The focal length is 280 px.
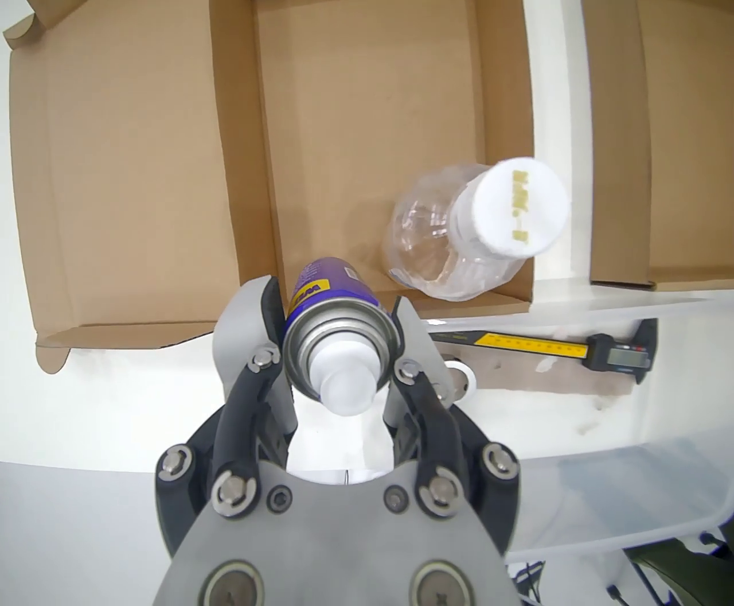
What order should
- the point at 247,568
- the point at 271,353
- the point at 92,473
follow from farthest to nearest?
the point at 92,473 → the point at 271,353 → the point at 247,568

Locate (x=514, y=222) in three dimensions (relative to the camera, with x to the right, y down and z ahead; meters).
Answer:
(0.050, -0.025, 0.080)

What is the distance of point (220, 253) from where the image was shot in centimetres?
20.7

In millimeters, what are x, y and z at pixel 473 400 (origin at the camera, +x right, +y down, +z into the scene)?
(130, 98, 280)

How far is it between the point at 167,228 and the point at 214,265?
0.171ft

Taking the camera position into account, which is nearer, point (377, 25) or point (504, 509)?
point (504, 509)

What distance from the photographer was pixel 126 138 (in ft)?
0.697

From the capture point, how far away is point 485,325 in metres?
0.172

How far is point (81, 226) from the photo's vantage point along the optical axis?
0.241 metres

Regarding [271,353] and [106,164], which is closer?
[271,353]

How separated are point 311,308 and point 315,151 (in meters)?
0.207

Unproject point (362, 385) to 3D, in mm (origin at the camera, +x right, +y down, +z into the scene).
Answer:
(5, 26, 91)

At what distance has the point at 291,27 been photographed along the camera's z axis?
0.769 ft

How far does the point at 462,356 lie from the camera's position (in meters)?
0.271

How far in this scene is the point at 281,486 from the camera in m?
0.062

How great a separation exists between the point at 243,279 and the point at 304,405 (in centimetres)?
15.4

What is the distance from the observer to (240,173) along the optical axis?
0.217 meters

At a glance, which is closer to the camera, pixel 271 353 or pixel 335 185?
pixel 271 353

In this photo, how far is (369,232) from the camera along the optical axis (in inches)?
10.23

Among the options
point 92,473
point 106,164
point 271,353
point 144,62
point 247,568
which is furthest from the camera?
point 92,473

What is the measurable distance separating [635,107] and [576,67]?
83mm

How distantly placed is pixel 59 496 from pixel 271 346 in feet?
1.671

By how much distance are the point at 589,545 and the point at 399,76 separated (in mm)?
424
